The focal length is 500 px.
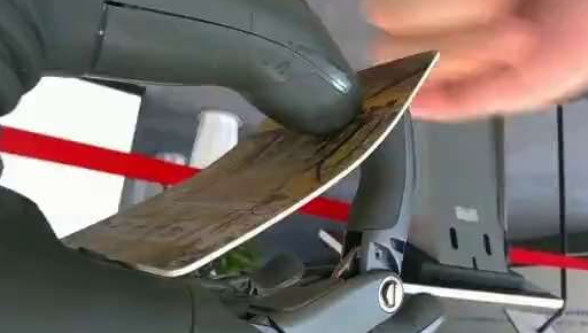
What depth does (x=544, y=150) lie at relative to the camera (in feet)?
9.203

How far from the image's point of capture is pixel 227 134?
2.761 meters

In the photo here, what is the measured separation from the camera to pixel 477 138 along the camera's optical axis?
46.95 inches

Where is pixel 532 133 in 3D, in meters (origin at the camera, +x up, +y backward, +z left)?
(0.180, -2.614, -1.306)

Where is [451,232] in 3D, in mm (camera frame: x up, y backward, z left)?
(-139, -1018, -334)

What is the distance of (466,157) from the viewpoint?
1.148 meters

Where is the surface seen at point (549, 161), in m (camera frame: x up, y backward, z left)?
(0.033, -2.941, -1.584)

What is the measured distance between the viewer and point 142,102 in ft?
8.847

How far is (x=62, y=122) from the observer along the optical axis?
2.403m

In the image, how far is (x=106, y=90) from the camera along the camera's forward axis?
2.522 meters

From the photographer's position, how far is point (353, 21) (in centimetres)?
184.7

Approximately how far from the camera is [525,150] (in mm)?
2832
